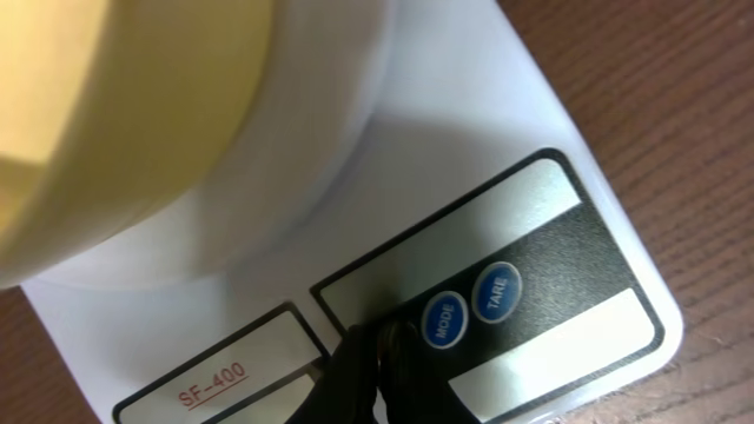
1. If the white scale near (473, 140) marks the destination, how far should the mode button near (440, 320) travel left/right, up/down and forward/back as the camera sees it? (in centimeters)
right by 0.6 cm, up by 4.2 cm, back by 0.8 cm
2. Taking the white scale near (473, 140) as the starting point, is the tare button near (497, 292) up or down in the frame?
down
